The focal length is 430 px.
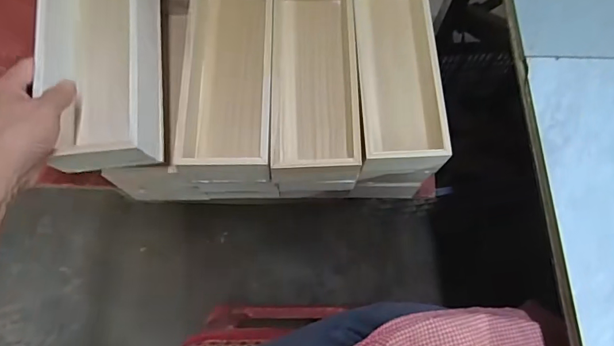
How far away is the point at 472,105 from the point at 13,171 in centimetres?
90.0

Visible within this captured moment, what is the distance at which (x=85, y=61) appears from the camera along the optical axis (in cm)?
50.9

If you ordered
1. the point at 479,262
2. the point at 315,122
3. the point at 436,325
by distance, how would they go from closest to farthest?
the point at 436,325 < the point at 315,122 < the point at 479,262

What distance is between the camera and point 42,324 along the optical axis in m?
1.03

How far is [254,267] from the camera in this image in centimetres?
105.8

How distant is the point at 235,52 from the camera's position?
58.3 cm

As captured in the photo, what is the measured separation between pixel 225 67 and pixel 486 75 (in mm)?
652

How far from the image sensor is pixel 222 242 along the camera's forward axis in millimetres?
1062

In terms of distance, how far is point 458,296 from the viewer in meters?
1.00

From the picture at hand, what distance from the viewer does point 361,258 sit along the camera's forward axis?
3.528ft

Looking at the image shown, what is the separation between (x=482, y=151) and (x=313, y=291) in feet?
1.71

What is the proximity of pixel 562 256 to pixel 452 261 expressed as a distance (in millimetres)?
648

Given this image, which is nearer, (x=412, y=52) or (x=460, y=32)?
(x=412, y=52)

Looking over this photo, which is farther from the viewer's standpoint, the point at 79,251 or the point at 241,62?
the point at 79,251

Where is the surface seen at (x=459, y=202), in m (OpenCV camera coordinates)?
(0.372, 0.072, 1.020)

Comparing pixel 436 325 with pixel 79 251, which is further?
pixel 79 251

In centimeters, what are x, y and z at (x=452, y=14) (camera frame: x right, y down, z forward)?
(32.3, -35.2, 92.5)

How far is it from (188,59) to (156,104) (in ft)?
0.23

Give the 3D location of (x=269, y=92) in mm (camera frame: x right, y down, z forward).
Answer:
(-42, -94, 505)

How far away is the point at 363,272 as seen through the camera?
1.07 m

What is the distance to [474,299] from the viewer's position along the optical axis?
0.96 metres

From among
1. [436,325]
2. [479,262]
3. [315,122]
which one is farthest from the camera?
[479,262]

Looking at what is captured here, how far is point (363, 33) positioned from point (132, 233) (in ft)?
2.50
